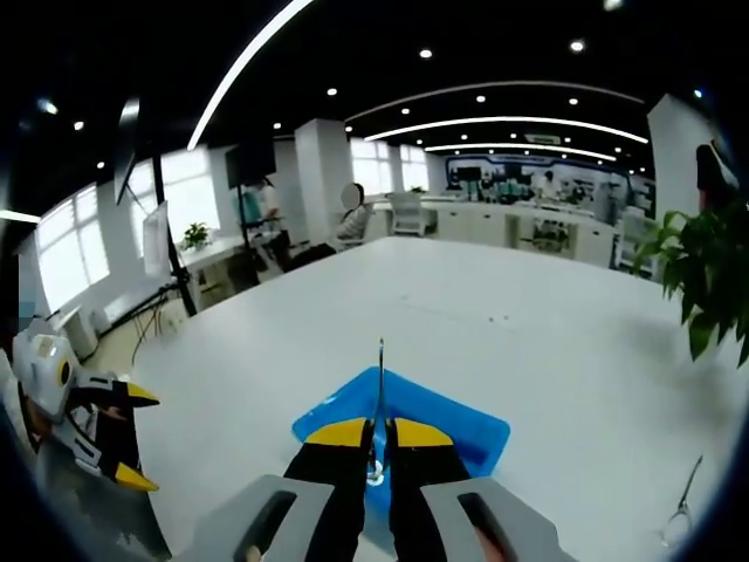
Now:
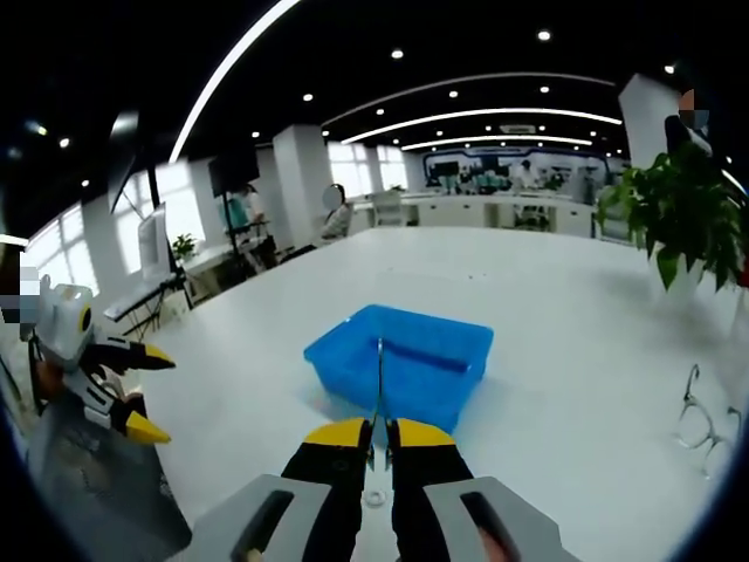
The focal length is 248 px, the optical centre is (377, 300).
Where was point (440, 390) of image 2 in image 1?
hidden
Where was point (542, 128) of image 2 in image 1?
[567, 139]
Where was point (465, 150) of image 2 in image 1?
[488, 156]
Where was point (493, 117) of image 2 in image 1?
[518, 125]
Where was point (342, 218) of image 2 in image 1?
[359, 219]
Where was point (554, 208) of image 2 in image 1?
[575, 226]
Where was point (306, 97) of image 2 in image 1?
[329, 91]
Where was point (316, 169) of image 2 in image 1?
[337, 164]
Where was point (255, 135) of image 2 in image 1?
[277, 126]
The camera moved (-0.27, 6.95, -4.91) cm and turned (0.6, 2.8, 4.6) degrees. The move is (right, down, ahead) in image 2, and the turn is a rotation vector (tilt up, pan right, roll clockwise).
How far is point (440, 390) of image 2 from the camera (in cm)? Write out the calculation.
Same point in image 1: hidden, so can't triangulate
Estimated depth ≈ 23.6 cm
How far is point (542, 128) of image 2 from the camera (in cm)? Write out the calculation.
Same point in image 1: (567, 139)
Lens distortion: too large to triangulate
Estimated depth ≈ 354.6 cm
